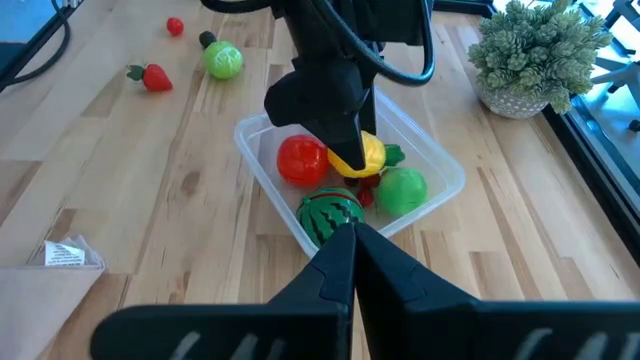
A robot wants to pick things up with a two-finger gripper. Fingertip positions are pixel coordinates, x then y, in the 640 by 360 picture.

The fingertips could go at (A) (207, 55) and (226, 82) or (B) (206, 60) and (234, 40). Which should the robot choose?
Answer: A

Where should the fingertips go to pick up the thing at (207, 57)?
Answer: [[195, 60], [247, 76]]

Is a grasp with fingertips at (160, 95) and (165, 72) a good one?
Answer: Yes

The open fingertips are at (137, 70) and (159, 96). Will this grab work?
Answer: Yes

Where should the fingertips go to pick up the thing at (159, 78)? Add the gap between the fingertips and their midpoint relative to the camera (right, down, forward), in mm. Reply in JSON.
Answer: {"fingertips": [[125, 82], [176, 84]], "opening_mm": 67, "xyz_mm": [-238, -137, 446]}

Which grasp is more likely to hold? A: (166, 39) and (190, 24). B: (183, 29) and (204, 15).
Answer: A

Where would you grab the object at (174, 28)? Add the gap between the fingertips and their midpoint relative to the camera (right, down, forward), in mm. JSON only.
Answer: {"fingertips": [[154, 32], [198, 29]], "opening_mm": 69, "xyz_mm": [-244, -254, 538]}

